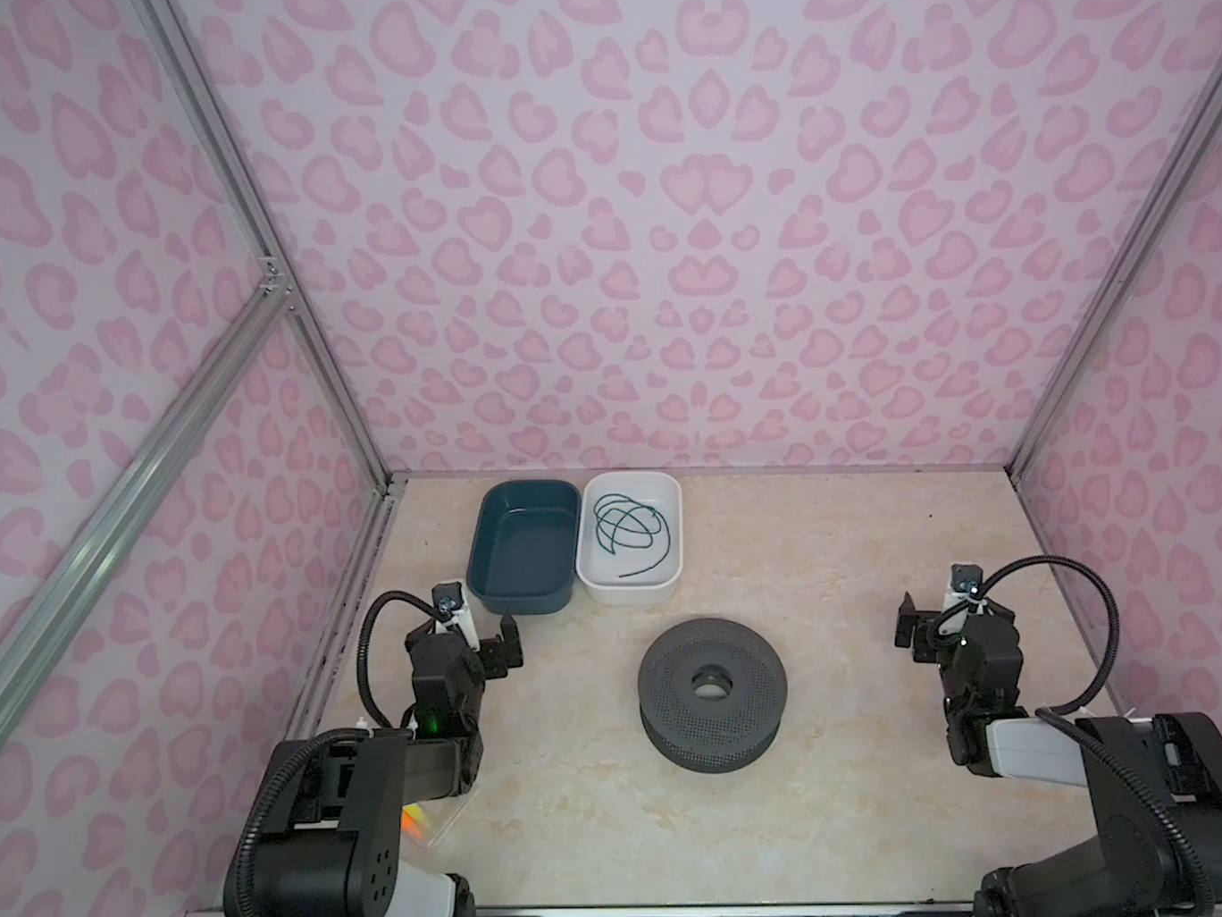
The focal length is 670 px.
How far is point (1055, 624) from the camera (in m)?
1.026
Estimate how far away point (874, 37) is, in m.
0.771
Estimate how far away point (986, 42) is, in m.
0.773
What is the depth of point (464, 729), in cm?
73.0
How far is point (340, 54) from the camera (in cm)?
77.2
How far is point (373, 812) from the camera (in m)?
0.462
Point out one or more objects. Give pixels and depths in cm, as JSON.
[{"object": "dark grey spool", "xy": [712, 691], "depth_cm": 94.8}, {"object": "dark green cable", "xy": [620, 519], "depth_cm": 115.0}, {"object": "white plastic bin", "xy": [629, 531], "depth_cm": 109.5}, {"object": "dark teal plastic bin", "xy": [528, 538], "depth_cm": 114.1}]
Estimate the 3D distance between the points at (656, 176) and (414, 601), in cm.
62.4
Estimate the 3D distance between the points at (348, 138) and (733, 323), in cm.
56.7
